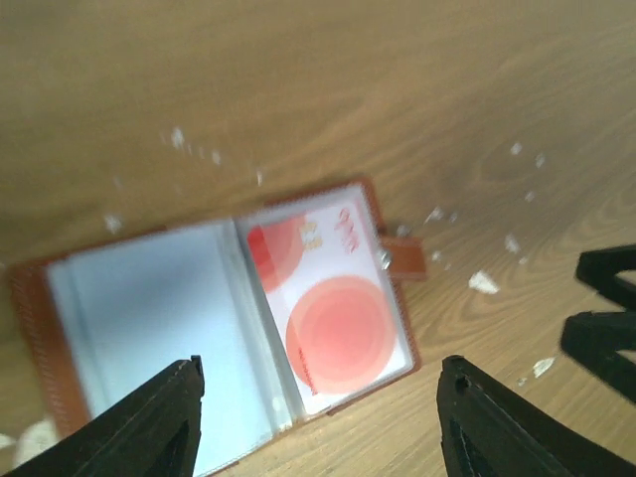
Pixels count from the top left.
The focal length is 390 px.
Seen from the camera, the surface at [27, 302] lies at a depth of 14.4 centimeters.
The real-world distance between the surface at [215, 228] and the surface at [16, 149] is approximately 7.9 centimeters.
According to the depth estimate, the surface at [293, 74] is 19.4 centimeters from the camera.
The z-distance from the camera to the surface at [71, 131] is 15.4 centimeters.
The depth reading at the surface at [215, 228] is 16.2 centimeters.
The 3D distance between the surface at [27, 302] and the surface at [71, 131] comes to 6.8 centimeters.
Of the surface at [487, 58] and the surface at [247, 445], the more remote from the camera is the surface at [487, 58].
